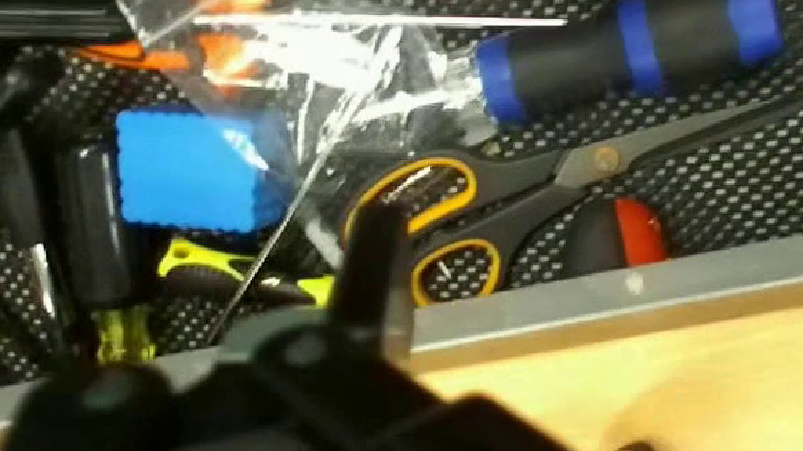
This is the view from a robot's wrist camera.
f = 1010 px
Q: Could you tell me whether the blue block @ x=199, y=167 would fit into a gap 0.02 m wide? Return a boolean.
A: False
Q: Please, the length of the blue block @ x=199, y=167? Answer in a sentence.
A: I'd say 0.07 m.
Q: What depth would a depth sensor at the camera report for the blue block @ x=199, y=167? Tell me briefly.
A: Around 0.39 m.
